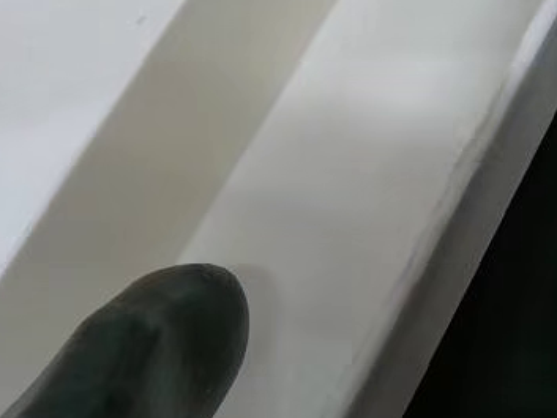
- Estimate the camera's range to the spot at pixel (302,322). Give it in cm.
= 11.2
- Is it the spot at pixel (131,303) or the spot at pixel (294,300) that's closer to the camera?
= spot at pixel (131,303)
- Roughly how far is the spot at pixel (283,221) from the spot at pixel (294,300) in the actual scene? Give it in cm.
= 1.8
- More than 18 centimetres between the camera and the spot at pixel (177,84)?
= no
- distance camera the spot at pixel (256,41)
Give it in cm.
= 13.5
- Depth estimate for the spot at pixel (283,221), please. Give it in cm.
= 12.7
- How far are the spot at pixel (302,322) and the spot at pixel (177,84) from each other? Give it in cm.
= 5.0
